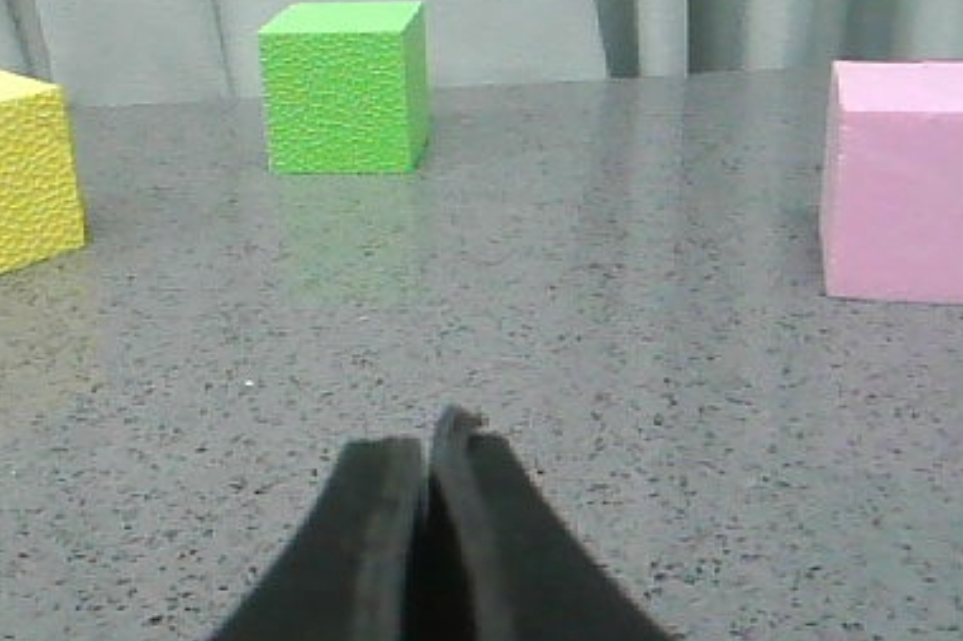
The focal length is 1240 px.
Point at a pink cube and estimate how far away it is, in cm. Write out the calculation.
Location: (946, 178)
Edge pixels: (942, 303), (954, 65)
Span in pixels = √((954 - 942)² + (303 - 65)²) = 238 px
Real span ≈ 7.5 cm
Distance = focal length × real span / span in pixels = 1240 × 7.5 / 238 = 39.1 cm
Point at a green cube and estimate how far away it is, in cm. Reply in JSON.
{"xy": [345, 64], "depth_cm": 50.0}
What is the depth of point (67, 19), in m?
0.622
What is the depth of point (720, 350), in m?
0.349
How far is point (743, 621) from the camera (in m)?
0.243
